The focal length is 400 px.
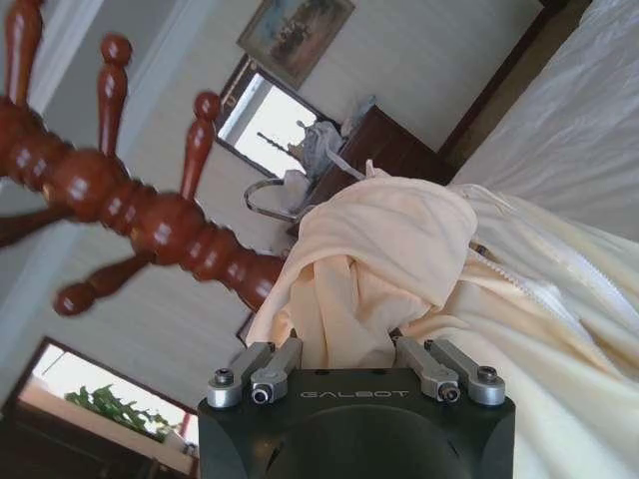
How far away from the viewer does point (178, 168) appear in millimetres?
3283

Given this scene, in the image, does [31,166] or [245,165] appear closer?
[31,166]

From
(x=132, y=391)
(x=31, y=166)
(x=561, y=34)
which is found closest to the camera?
(x=31, y=166)

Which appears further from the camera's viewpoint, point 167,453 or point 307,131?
point 167,453

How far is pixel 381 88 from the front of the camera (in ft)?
10.98

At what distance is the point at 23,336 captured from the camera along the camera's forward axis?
359.5cm

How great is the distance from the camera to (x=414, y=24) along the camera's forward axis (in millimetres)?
3236

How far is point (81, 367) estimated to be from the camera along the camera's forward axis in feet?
12.48

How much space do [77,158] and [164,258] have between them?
5.23 inches

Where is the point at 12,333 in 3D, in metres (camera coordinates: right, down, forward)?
(-2.839, 0.821, 3.578)

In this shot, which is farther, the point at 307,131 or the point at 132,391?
the point at 132,391

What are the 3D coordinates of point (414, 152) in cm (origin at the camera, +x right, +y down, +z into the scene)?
(72.2, -71.5, 303.5)

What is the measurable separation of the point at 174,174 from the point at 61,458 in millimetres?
2874

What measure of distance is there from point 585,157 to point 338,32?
8.820 ft

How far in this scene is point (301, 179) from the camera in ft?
10.39

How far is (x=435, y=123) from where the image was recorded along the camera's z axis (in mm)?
3468

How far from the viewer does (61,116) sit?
2.43m

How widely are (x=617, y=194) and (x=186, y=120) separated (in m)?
3.08

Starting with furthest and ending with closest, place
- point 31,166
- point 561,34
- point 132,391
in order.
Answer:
point 132,391
point 561,34
point 31,166

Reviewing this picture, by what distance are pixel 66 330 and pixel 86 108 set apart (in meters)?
2.13

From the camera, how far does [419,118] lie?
3445 mm

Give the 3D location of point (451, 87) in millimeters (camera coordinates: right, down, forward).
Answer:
(1132, -1367, 3397)

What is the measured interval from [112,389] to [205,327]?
4.152ft
